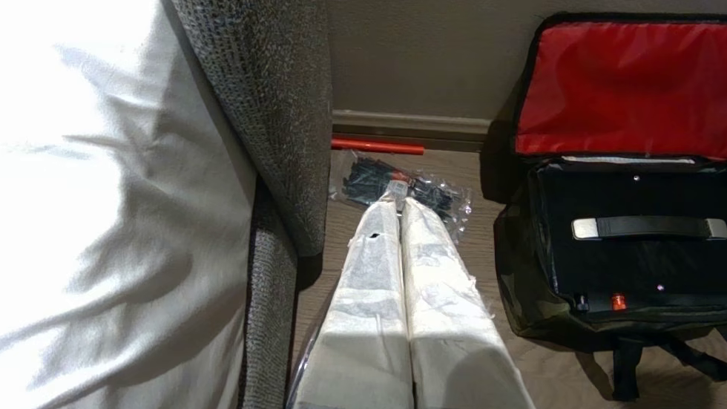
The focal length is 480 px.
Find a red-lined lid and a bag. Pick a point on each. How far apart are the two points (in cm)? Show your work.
Red-lined lid: at (653, 85), depth ≈ 59.1 cm
Bag: at (643, 240), depth ≈ 61.4 cm
Offset in the image plane ≈ 19.4 cm
Depth offset = 61.4 - 59.1 = 2.3 cm
Straight-line distance = √(offset in the image plane² + depth offset²) = √(19.4² + 2.3²) = 19.5 cm
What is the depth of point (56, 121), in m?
0.205
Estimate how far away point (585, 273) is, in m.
0.603
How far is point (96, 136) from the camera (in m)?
0.213
